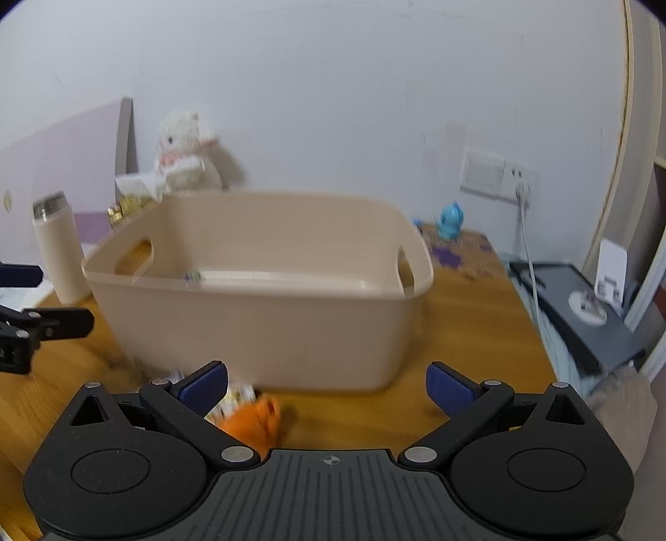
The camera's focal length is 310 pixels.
How far does the camera sit from pixel (278, 169) in centimetres? Digits only.
=> 62.6
How far from the camera would you say pixel (348, 142) is in centimetres? Digits only.
=> 57.2
Pixel (439, 147) or pixel (290, 286): which one is nearer the camera?
=> pixel (290, 286)
i need the depth for pixel (422, 199)
[centimetres] Digits only.
=> 61.1
What depth would a depth sensor at the camera report for pixel (337, 279) in centimetres? Digits only.
=> 40.4
Estimate the distance from the camera to pixel (210, 353). [centimetres] Digits only.
=> 22.8
